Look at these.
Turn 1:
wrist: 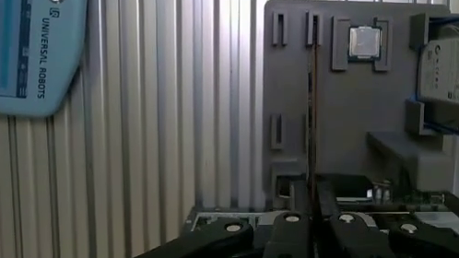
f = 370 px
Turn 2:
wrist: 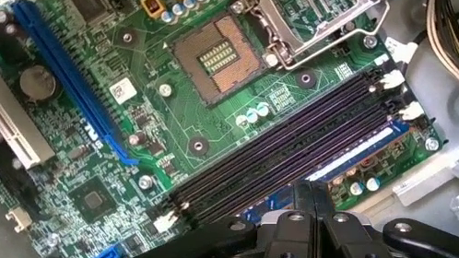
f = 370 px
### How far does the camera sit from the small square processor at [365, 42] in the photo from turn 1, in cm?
approximately 38.6 cm

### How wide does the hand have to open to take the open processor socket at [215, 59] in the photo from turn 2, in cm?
approximately 3.9 cm

